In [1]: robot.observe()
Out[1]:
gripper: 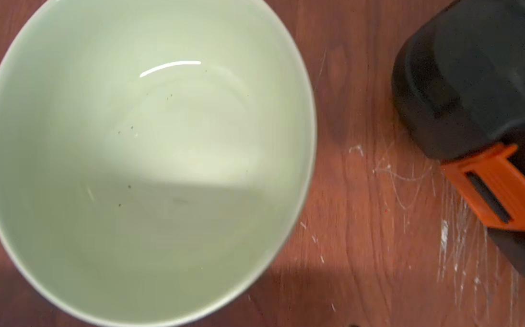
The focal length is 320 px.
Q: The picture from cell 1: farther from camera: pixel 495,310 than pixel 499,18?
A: Yes
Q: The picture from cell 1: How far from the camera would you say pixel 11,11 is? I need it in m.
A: Around 0.240 metres
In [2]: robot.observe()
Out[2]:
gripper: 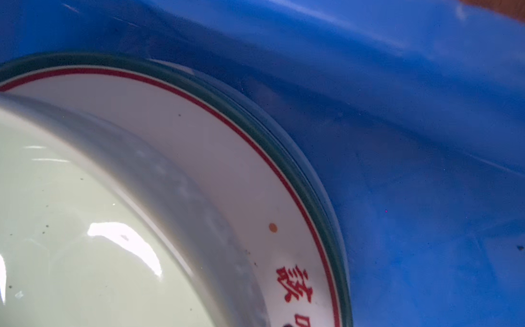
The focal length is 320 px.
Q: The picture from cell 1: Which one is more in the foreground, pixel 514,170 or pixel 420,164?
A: Pixel 514,170
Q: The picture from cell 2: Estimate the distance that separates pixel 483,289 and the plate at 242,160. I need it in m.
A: Around 0.129 metres
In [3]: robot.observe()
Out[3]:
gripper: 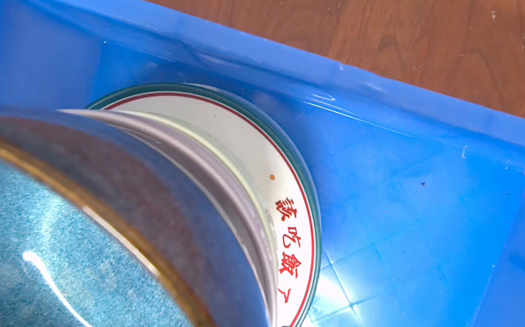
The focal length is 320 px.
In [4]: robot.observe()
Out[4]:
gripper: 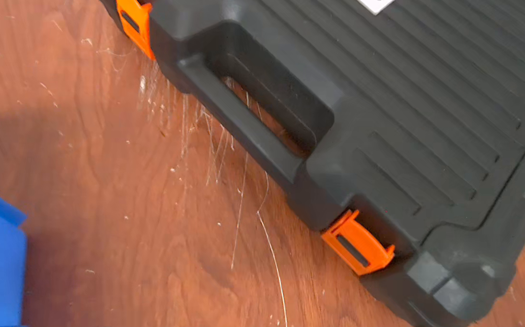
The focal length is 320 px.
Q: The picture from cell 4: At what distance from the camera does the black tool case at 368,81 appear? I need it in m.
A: Around 0.217 metres
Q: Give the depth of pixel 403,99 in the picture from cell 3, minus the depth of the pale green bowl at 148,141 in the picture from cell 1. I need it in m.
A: -0.059 metres
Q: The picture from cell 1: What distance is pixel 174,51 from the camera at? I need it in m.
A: Around 0.193 metres
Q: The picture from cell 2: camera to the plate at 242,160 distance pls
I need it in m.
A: Around 0.116 metres
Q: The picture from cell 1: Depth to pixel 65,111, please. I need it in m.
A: Around 0.186 metres
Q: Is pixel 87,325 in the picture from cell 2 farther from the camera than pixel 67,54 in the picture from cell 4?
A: No
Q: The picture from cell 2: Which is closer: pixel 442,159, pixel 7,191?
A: Pixel 7,191
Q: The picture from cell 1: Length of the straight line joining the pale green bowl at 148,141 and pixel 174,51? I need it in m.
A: Around 0.055 metres
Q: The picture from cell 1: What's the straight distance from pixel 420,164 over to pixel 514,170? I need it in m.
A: Around 0.069 metres
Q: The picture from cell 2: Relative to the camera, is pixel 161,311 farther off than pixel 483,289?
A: No
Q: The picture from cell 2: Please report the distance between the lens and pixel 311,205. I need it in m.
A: Around 0.116 metres
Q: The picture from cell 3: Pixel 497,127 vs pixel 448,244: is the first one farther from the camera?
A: No
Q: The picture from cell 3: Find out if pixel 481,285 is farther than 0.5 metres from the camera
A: No
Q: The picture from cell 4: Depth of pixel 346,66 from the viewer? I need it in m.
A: Around 0.219 metres
